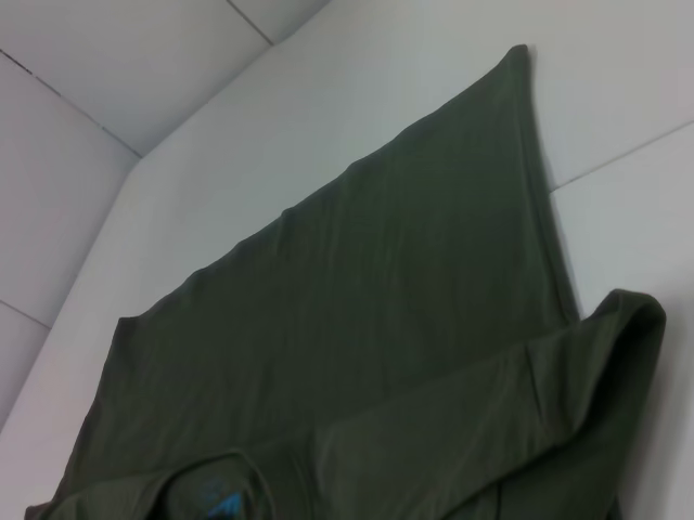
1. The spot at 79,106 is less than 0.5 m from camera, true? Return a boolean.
False
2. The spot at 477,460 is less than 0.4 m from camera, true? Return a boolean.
True
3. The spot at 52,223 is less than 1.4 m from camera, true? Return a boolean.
True
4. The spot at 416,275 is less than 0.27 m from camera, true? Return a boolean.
False
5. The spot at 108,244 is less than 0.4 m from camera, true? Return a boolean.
False
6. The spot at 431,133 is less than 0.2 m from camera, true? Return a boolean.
False
